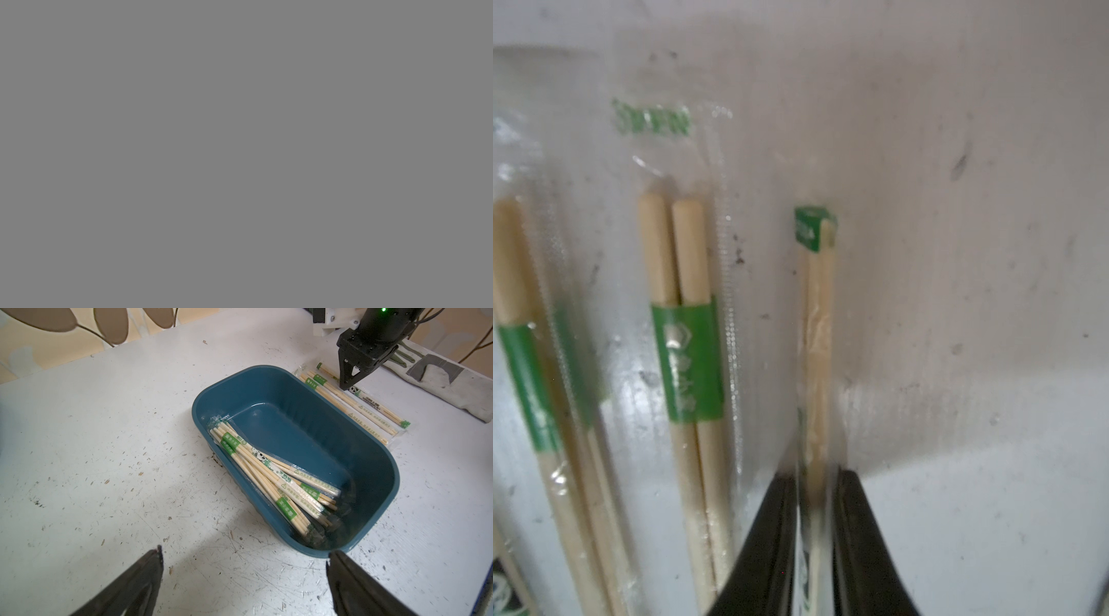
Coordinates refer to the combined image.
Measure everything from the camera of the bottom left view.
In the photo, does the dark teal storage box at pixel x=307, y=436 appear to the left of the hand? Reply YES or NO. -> NO
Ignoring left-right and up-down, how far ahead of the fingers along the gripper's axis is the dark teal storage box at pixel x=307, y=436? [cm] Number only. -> 21.2
